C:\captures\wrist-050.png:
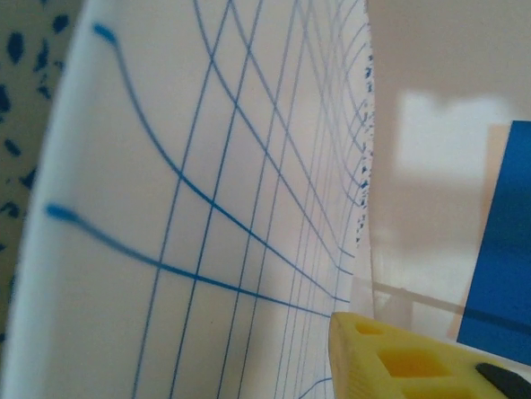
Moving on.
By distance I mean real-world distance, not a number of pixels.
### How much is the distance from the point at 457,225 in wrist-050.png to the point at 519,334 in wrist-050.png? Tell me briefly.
Close to 21.9cm.

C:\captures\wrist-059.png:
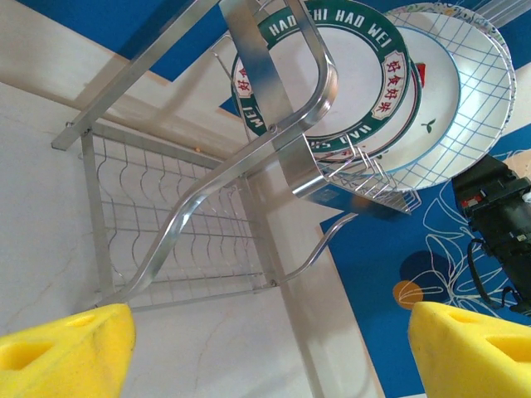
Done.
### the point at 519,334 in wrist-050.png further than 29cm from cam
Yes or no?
Yes

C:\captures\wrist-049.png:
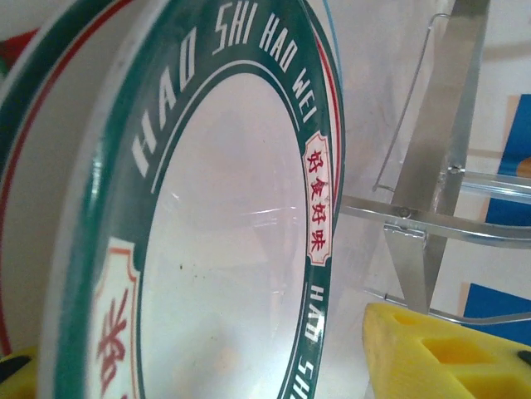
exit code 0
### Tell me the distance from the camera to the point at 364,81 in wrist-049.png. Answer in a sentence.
It's 27.4cm away.

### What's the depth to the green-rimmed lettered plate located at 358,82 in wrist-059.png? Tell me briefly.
Somewhere near 32.9cm.

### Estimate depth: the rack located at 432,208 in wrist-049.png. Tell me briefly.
About 24.9cm from the camera.

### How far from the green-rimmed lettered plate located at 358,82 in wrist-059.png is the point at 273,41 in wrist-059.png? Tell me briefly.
approx 10.5cm

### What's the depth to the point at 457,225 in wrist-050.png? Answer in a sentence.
It's about 40.6cm away.

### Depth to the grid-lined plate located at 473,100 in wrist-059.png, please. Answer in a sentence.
The depth is 39.2cm.

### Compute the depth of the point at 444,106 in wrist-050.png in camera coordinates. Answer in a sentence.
I'd say 31.9cm.

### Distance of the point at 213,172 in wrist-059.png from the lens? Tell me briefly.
About 29.9cm.

